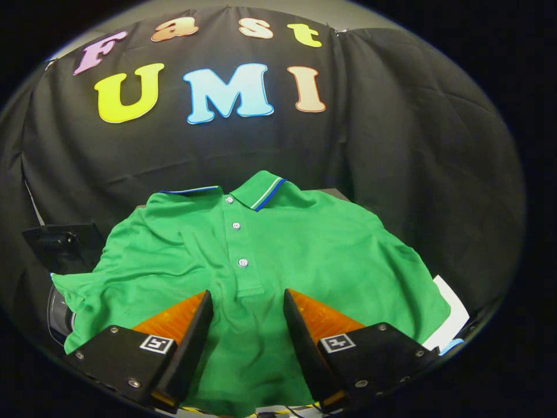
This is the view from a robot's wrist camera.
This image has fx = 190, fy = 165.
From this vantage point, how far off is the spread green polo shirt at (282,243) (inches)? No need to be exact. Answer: Approximately 8 inches
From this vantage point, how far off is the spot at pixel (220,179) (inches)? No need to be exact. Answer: Approximately 31 inches
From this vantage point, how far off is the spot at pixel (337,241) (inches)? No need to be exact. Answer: Approximately 8 inches
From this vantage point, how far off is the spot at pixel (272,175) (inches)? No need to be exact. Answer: Approximately 10 inches
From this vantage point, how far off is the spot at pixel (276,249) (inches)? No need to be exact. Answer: Approximately 7 inches
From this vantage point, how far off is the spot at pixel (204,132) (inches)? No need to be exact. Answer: Approximately 26 inches
